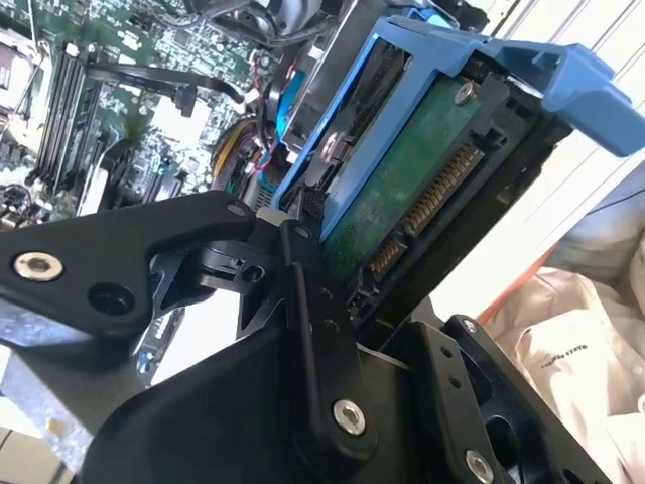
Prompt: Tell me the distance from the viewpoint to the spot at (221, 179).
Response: 0.341 m

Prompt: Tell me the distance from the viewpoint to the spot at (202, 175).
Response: 0.415 m

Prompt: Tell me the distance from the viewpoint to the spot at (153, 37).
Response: 0.348 m

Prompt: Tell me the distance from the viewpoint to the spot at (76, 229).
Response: 0.073 m

